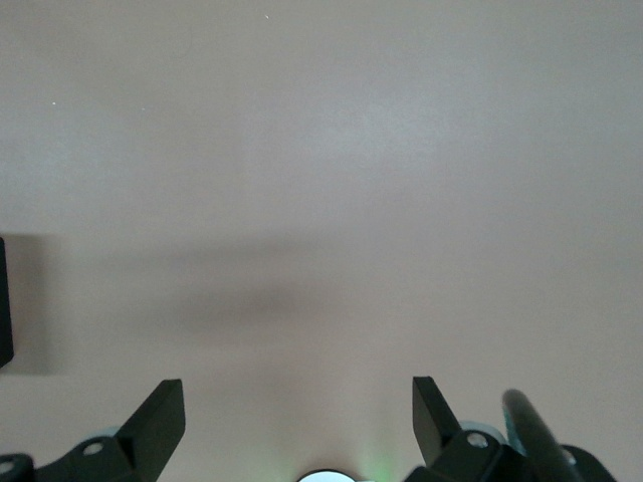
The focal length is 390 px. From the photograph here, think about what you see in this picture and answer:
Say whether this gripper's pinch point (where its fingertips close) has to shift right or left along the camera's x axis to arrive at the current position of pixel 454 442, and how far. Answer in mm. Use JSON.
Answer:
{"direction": "right", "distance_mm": 46}

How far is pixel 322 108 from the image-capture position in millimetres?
612

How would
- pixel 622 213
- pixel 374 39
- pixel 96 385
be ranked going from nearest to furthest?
pixel 374 39
pixel 622 213
pixel 96 385

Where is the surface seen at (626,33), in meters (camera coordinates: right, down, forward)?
(0.464, -0.321, 0.593)

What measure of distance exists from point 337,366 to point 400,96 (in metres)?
0.46

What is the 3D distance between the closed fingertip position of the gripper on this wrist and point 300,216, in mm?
488

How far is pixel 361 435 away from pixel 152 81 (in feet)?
2.30

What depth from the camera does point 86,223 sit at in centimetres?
64.2

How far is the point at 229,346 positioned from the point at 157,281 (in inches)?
6.58

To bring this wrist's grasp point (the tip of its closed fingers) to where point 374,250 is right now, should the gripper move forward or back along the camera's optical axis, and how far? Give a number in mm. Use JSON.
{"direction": "forward", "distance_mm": 486}

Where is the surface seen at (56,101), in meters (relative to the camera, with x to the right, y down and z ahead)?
(-0.423, -0.223, 0.610)

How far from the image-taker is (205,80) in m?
0.60

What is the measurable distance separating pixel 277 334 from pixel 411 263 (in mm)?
260

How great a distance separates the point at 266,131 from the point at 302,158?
7.1 cm

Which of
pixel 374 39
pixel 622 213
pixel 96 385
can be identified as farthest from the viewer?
pixel 96 385

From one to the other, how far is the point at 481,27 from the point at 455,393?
23.96 inches

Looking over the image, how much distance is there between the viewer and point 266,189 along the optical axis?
2.077 ft

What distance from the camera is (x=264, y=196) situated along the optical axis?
24.99 inches

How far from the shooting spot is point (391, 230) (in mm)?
644

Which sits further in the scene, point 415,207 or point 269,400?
point 269,400

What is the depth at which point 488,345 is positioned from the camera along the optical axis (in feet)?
2.22

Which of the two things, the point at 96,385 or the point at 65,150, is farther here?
the point at 96,385

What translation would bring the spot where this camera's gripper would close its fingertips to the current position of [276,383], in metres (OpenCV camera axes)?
(-0.073, 0.190, 0.526)

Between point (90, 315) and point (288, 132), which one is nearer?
point (288, 132)

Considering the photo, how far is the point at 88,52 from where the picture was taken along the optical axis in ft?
1.96

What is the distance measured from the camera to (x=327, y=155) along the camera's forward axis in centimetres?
62.4

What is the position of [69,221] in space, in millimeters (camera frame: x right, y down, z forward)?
(-423, -35, 641)
